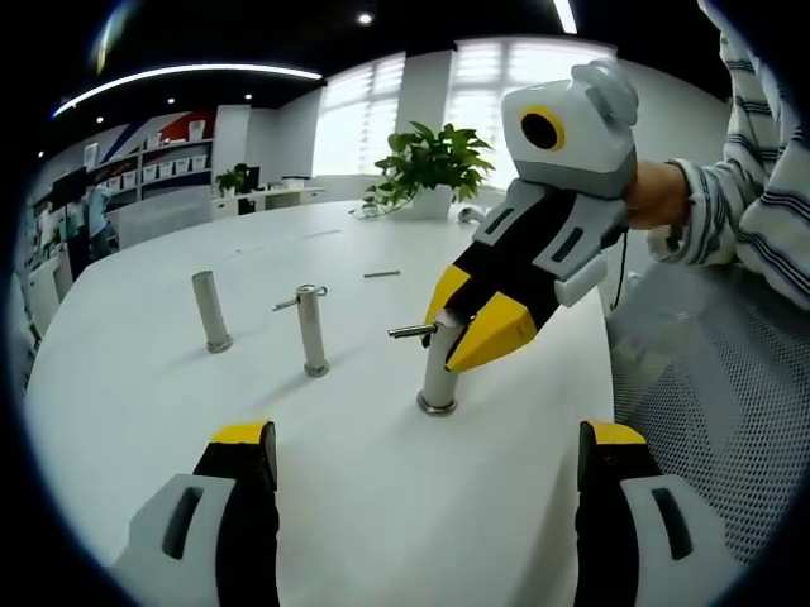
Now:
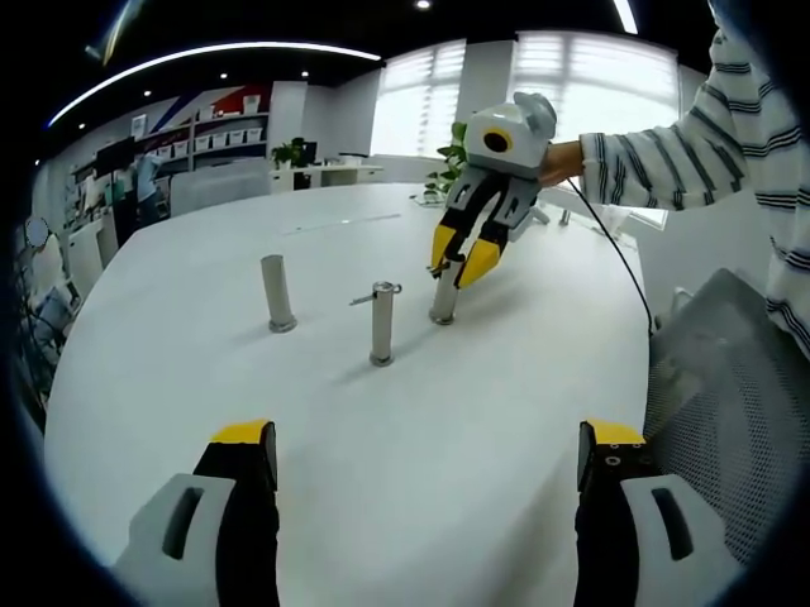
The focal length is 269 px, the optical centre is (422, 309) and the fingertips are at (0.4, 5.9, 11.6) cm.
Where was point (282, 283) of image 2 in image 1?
[213, 299]
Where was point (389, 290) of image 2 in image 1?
[311, 291]
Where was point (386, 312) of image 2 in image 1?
[311, 315]
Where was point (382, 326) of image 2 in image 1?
[312, 332]
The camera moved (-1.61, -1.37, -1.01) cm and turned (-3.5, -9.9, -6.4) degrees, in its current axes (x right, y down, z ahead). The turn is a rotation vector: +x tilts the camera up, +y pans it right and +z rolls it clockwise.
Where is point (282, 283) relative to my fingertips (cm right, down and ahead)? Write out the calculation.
In image 1: (213, 299)
Lens distortion: too large to triangulate
Depth ≈ 19.9 cm
Right of the camera ≈ -11.5 cm
Down from the camera ≈ -2.1 cm
Offset = (right, down, depth) - fingertips = (-11.5, -2.1, 19.9) - (0.4, 5.9, 11.6) = (-11.9, -8.0, 8.3) cm
Would closing now pinch that exact spot? no
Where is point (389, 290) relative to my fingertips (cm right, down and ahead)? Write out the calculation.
In image 1: (311, 291)
Lens distortion: too large to triangulate
Depth ≈ 16.9 cm
Right of the camera = (x - centre x) × depth / focal length = (389 - 422) × 16.9 / 269 = -2.1 cm
Down from the camera = (y - centre y) × depth / focal length = (290 - 309) × 16.9 / 269 = -1.2 cm
Offset = (right, down, depth) - fingertips = (-2.1, -1.2, 16.9) - (0.4, 5.9, 11.6) = (-2.5, -7.1, 5.3) cm
Would closing now pinch that exact spot? no
